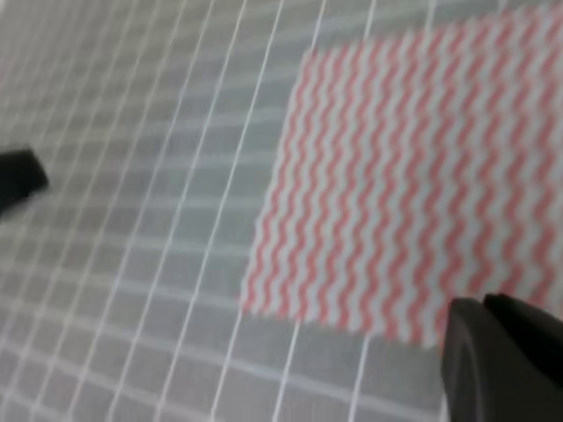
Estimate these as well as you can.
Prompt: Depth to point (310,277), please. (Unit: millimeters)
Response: The camera is 333 millimeters from point (310,277).

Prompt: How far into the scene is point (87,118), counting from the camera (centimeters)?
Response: It's 57.8 centimeters away.

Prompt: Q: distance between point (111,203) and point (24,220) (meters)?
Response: Around 0.146 meters, point to point.

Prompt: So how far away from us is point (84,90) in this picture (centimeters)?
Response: Roughly 60.5 centimeters from the viewpoint.

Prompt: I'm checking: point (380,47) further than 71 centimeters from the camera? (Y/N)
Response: N

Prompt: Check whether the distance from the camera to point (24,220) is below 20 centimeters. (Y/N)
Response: N

